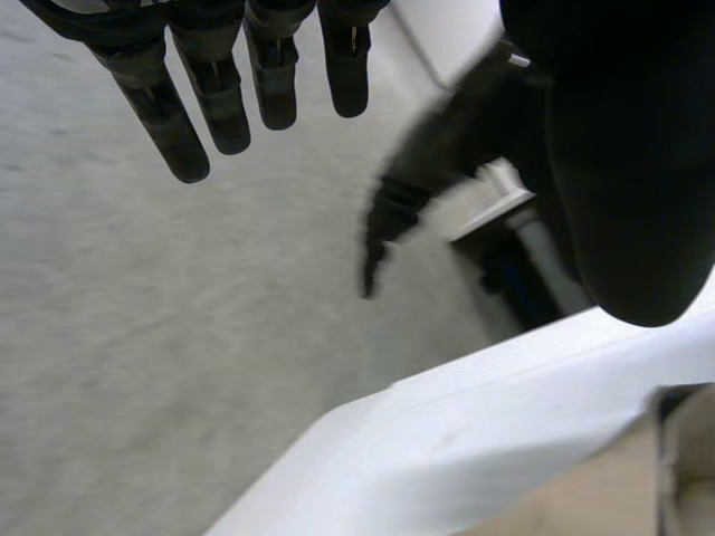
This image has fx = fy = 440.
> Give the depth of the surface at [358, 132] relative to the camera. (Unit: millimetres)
1529 mm.
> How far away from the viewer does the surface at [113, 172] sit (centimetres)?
75.3 cm.
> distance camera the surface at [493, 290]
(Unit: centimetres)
180.7 cm.
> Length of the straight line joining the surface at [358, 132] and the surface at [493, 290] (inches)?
33.1 in.
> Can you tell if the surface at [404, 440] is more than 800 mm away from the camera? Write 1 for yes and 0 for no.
0
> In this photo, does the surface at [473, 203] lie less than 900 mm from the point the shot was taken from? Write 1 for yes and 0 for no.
0
